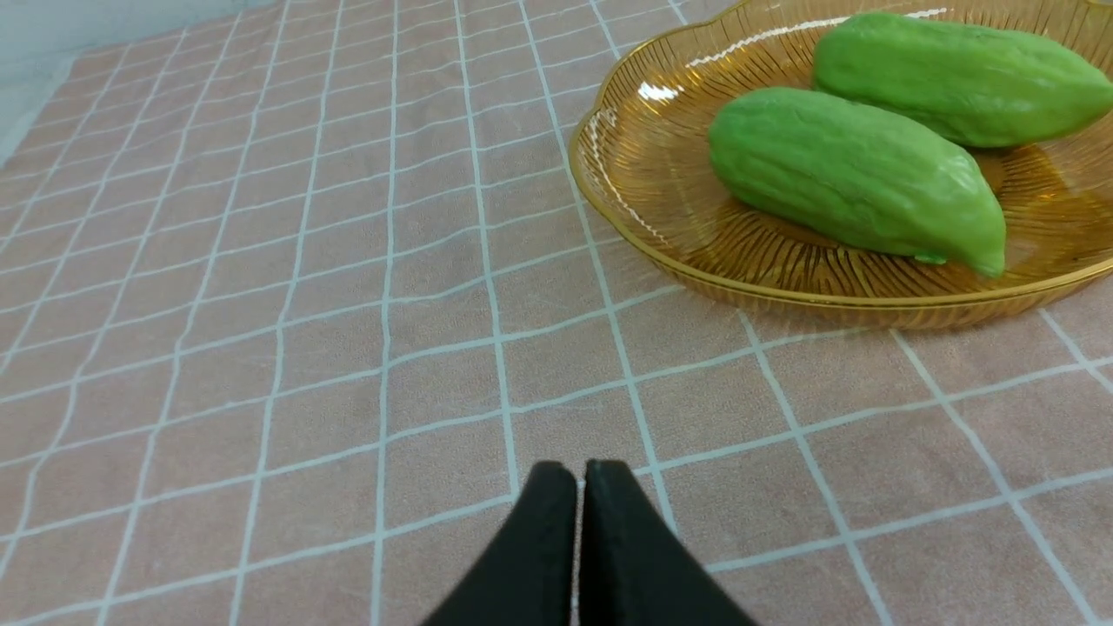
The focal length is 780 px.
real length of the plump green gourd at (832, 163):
12 cm
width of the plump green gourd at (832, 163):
5 cm
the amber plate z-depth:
32 cm
